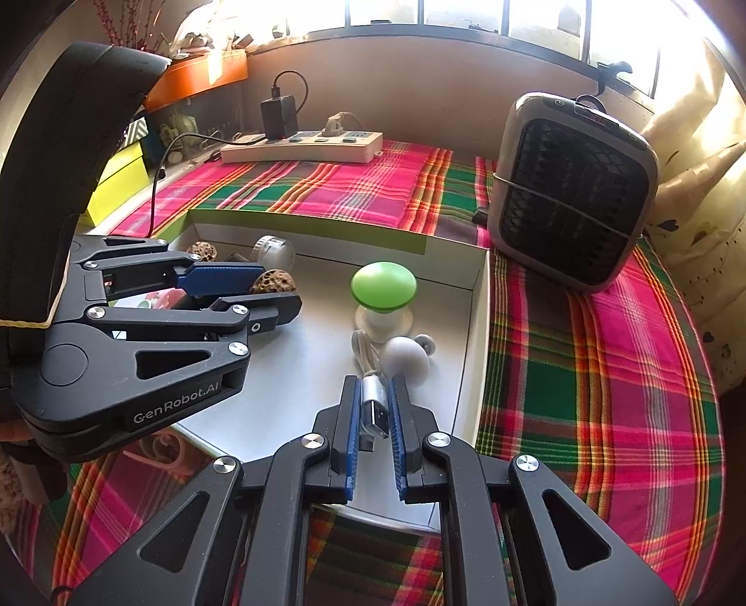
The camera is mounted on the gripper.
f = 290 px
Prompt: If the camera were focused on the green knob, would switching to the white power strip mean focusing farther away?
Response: yes

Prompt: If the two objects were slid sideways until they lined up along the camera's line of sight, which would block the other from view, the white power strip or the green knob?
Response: the green knob

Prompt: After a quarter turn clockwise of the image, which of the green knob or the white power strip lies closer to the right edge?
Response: the white power strip

